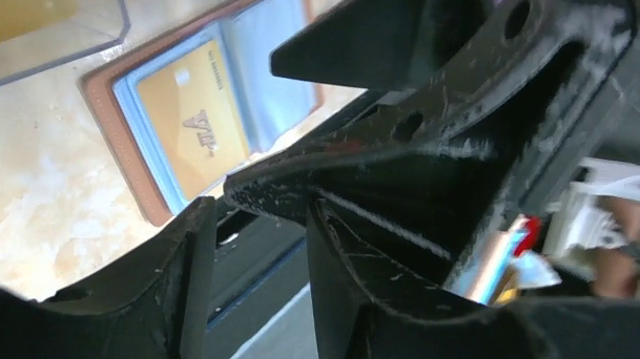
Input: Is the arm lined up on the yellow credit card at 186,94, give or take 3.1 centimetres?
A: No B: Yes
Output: A
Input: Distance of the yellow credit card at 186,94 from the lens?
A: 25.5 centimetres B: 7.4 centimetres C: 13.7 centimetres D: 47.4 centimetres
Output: A
